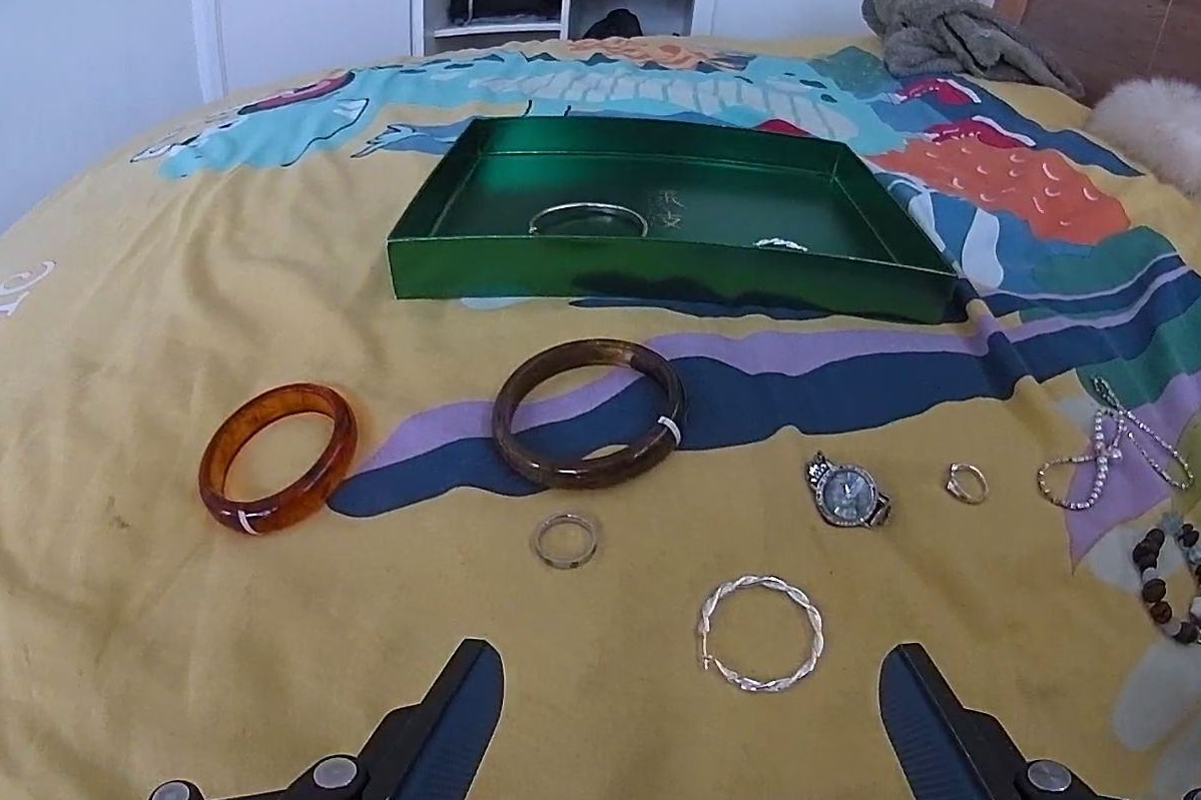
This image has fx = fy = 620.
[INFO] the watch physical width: 3 centimetres
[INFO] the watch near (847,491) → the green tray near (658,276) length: 14 centimetres
